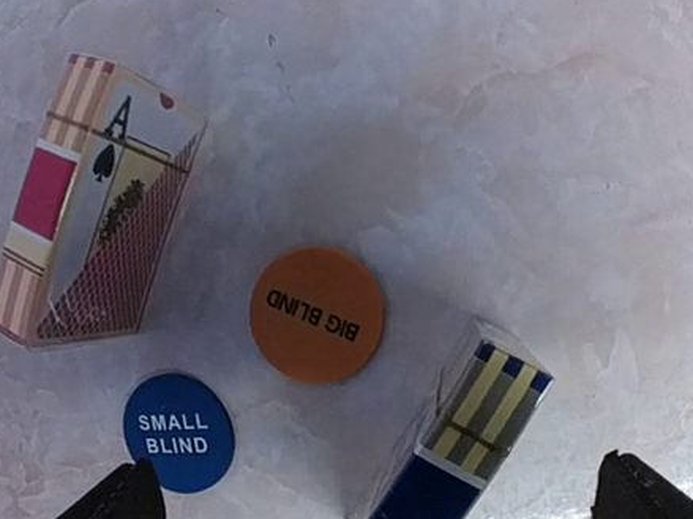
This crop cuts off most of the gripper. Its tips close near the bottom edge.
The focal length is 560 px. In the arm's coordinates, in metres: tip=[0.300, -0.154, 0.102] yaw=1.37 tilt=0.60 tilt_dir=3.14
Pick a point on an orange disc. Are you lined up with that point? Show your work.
Orange disc: pixel (316, 313)
Where the gripper would land if lowered vertically: (398, 439)
Gap right in the picture ≈ -0.032 m
Gap up in the picture ≈ 0.031 m
Picture right, in the arm's axes = (cos(yaw), sin(yaw)) = (cos(1.37), sin(1.37)) = (0.199, 0.980)
Picture up, in the arm's axes = (-sin(yaw), cos(yaw)) = (-0.980, 0.199)
Move = gap right × picture right + gap up × picture up = -0.032 × (0.199, 0.980) + 0.031 × (-0.980, 0.199) = (-0.037, -0.025) m
Target = tip + move = (0.300, -0.154) + (-0.037, -0.025) = (0.263, -0.179) m
Length of the move = √((-0.037)² + (-0.025)²) = 0.045 m
Lined up (within 0.02 m)? 0.045 ≥ 0.02, so no
